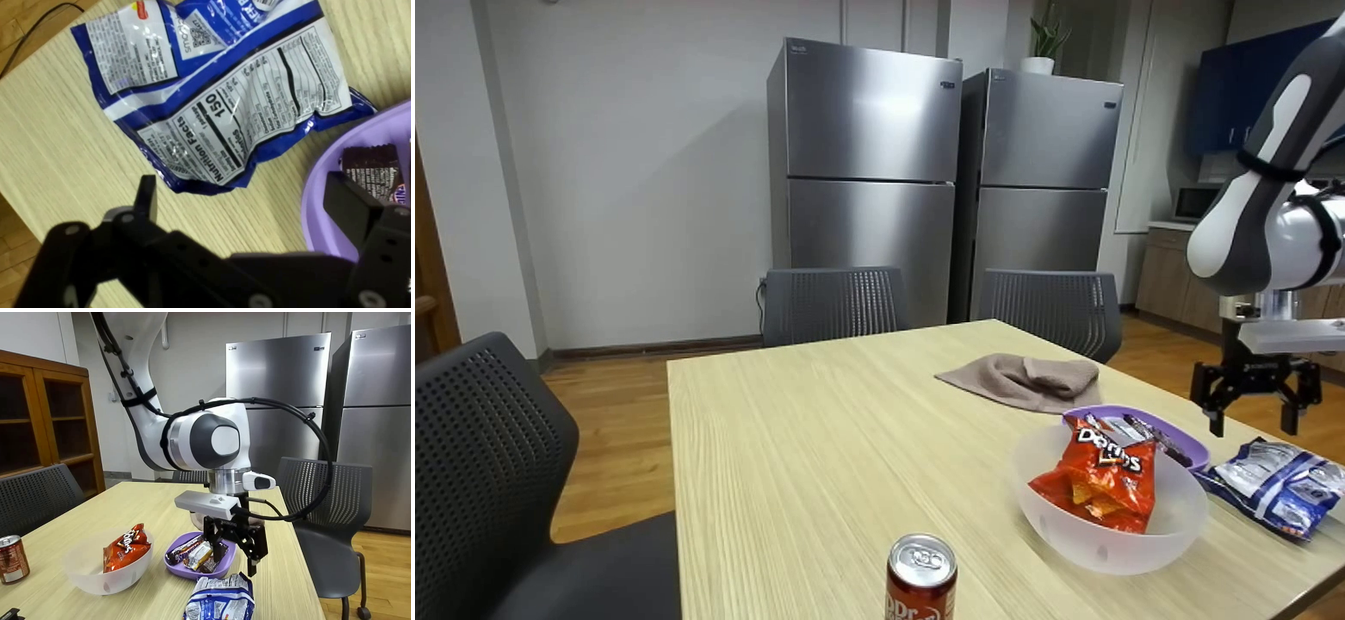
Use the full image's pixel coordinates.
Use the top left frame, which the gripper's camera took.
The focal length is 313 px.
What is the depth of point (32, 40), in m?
0.962
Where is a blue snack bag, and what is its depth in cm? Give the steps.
Location: (222, 97)
Edges: (120, 127), (325, 18)
Apparent span = √((325 − 120)² + (127 − 18)²) = 232 px
True span ≈ 12.3 cm
Distance from the camera = focal length × true span ÷ apparent span = 313 × 12.3 ÷ 232 = 16.6 cm
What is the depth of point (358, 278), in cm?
7.5
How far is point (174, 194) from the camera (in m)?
0.240
